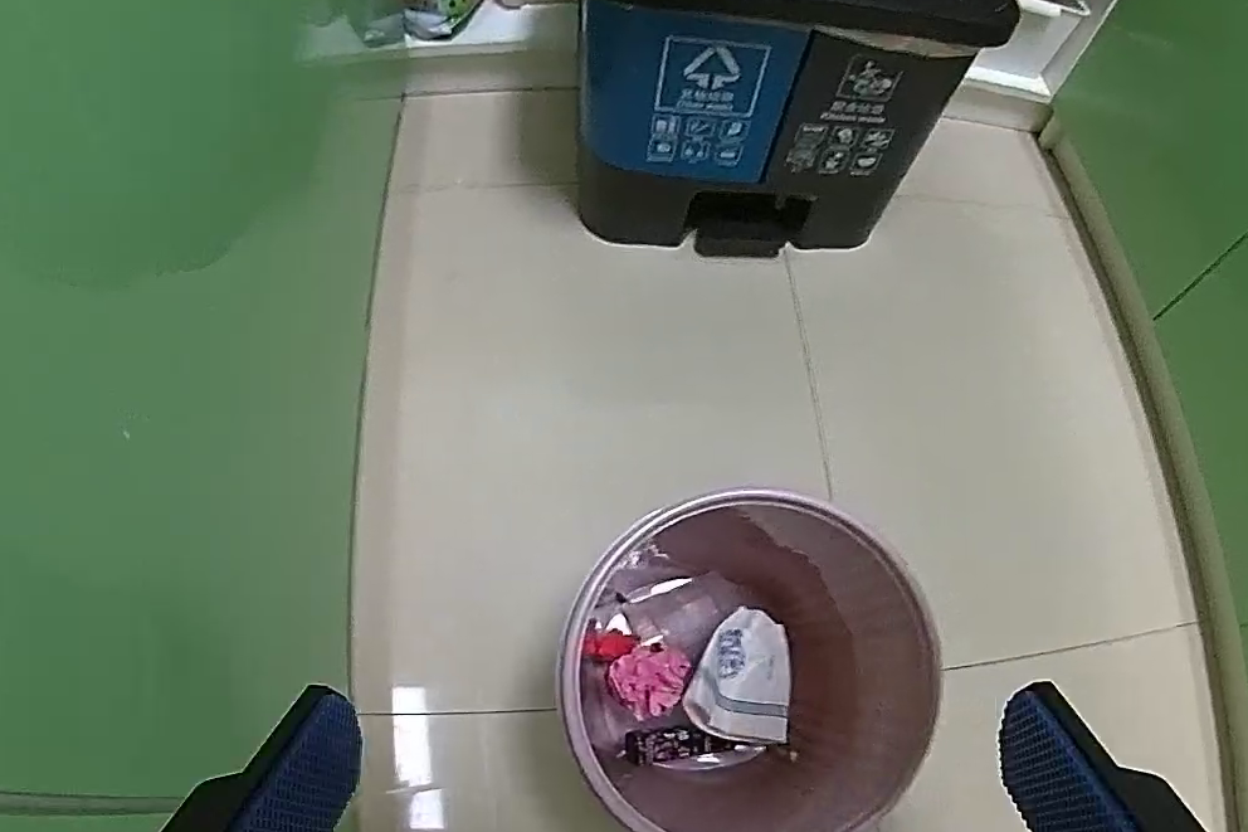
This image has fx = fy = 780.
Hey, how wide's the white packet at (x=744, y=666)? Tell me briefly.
The white packet at (x=744, y=666) measures 72mm across.

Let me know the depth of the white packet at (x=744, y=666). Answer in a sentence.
As far as I can tell, the white packet at (x=744, y=666) is 544mm from the camera.

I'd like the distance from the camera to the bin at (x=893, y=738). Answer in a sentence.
The camera sees the bin at (x=893, y=738) at a depth of 431mm.

